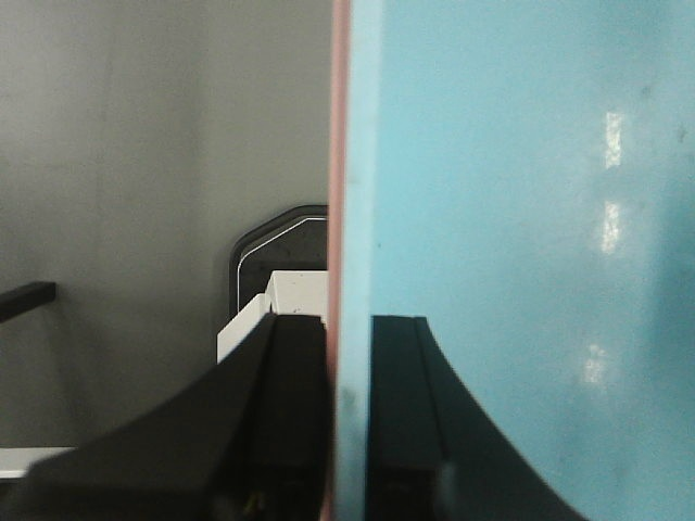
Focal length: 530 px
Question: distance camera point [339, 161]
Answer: It's 4 inches away.

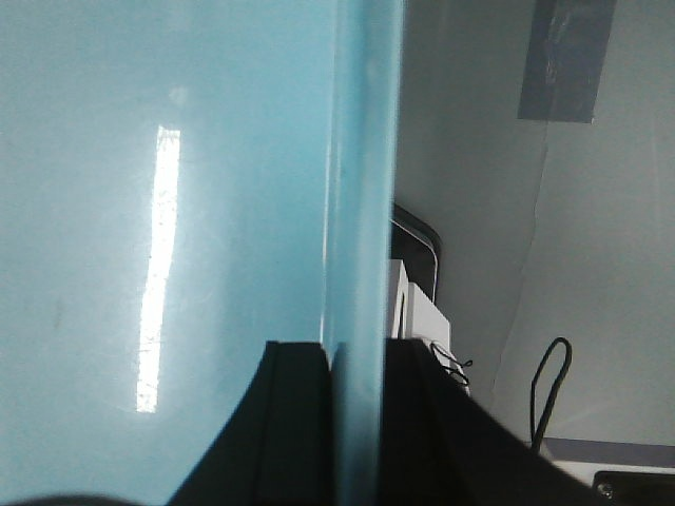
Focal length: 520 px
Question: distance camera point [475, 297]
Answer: It's 44 inches away.

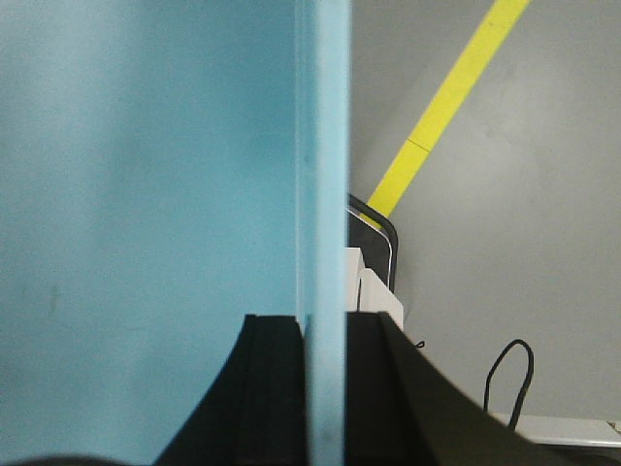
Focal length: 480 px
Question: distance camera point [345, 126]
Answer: It's 3 inches away.

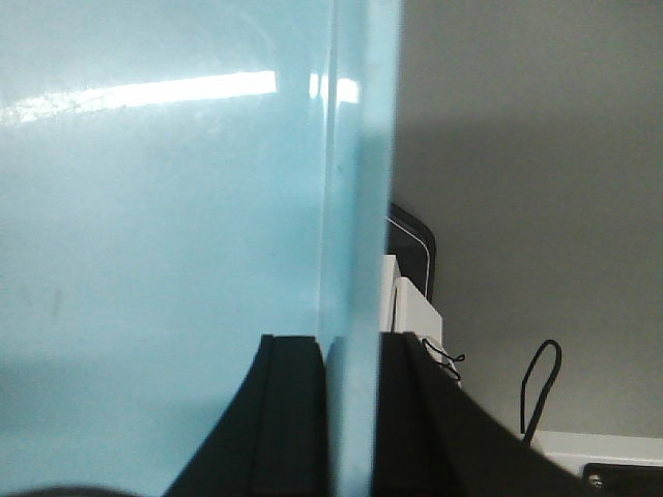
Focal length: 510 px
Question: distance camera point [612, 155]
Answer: It's 39 inches away.

